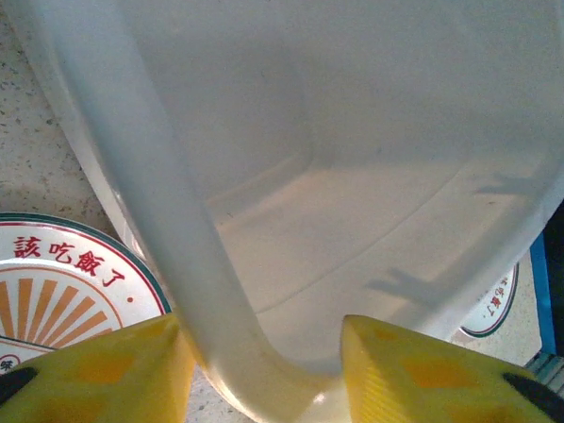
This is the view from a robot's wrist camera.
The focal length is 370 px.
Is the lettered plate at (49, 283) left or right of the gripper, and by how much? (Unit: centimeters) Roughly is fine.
12 centimeters to the left.

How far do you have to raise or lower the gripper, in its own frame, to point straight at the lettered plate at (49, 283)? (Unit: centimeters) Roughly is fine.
6 centimeters down.

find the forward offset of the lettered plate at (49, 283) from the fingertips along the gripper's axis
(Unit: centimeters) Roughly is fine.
9 centimeters.

